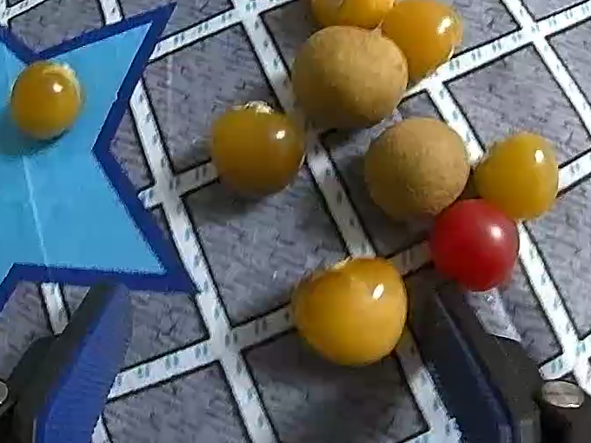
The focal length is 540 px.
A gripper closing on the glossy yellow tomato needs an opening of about 2.4 cm.
